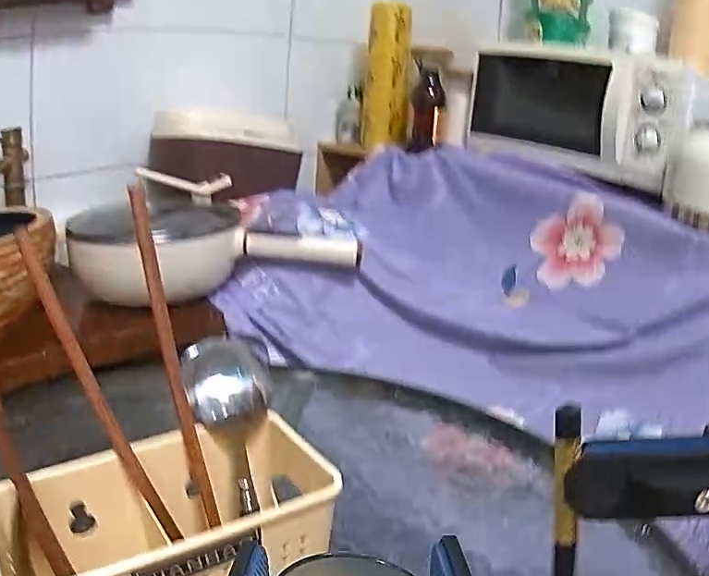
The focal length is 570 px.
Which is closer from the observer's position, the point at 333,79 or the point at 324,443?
the point at 324,443

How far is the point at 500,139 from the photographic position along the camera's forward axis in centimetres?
112.4

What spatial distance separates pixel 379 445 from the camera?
0.526 metres

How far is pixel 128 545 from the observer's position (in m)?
0.234

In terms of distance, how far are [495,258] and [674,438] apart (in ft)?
2.833

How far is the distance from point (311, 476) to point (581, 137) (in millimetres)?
938

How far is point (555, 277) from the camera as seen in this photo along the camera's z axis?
0.896m

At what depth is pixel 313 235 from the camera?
2.920ft

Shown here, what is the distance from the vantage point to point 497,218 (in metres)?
1.018

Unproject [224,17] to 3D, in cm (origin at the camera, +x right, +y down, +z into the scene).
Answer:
(-28.6, -62.9, 116.8)

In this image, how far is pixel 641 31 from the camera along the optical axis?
41.03 inches

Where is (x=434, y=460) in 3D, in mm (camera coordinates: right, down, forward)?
(75, 159, 505)

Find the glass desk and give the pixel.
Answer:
(446, 450)

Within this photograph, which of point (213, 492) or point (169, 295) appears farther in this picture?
point (169, 295)

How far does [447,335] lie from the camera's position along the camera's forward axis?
34.40 inches

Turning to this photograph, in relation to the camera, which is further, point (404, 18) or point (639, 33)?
point (404, 18)

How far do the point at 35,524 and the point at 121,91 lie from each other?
1.086 metres

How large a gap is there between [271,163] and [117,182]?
0.342 m
